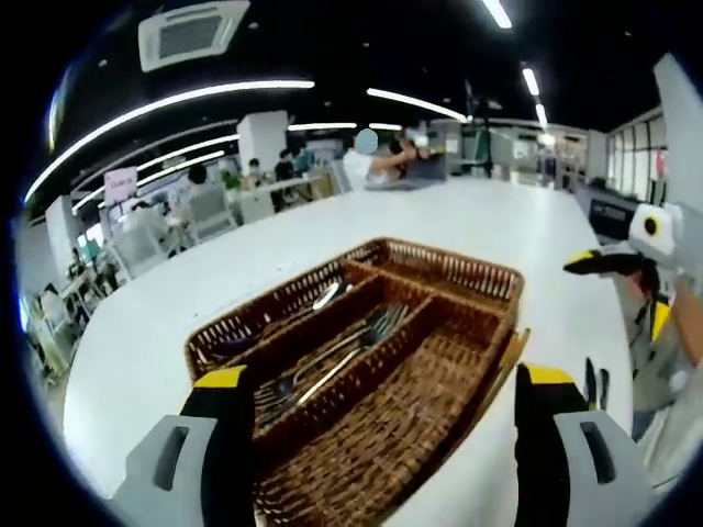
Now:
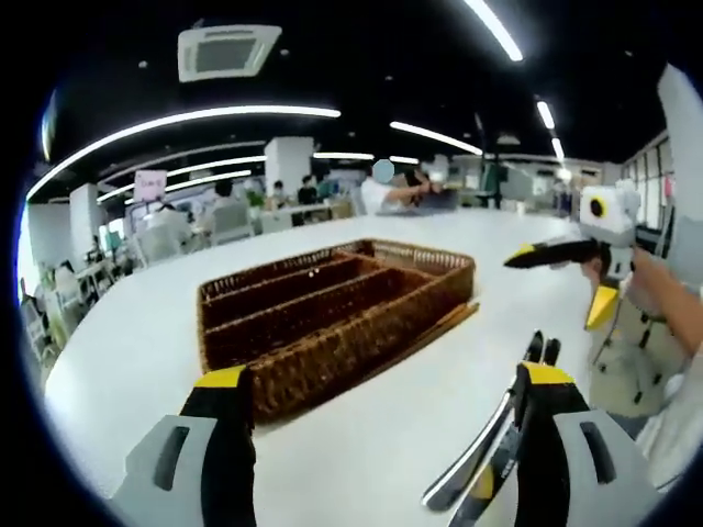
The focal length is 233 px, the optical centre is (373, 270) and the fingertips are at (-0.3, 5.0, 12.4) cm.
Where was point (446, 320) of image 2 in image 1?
[505, 360]
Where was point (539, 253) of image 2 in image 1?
[594, 260]
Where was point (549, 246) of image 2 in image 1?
[603, 255]
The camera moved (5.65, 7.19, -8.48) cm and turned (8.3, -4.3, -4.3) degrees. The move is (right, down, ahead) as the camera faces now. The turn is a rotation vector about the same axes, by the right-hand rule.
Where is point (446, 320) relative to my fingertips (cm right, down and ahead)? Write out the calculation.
In image 1: (505, 360)
Lens distortion: too large to triangulate
Depth ~ 25.6 cm
Right of the camera ~ 8.4 cm
Down from the camera ~ 5.7 cm
Offset = (right, down, depth) - fingertips = (8.4, 5.7, 25.6) - (-0.3, 5.0, 12.4) = (8.7, 0.7, 13.2) cm
Between the fingers? no
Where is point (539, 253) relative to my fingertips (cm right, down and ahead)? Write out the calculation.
In image 1: (594, 260)
Lens distortion: too large to triangulate
Depth ~ 24.0 cm
Right of the camera ~ 21.0 cm
Down from the camera ~ -2.2 cm
Offset = (right, down, depth) - fingertips = (21.0, -2.2, 24.0) - (-0.3, 5.0, 12.4) = (21.3, -7.2, 11.6) cm
Between the fingers? no
